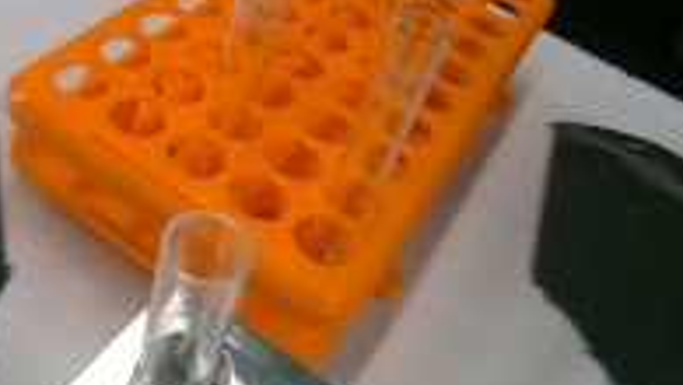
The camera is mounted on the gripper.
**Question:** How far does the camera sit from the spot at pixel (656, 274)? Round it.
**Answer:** The distance from the camera to the spot at pixel (656, 274) comes out to 9 cm.

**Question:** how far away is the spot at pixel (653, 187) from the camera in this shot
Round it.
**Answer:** Along the camera's viewing axis, the spot at pixel (653, 187) is 9 cm out.

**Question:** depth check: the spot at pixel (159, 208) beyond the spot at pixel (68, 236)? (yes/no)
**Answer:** no

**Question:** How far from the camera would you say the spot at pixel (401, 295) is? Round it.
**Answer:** In this image, the depth of the spot at pixel (401, 295) is roughly 28 cm.

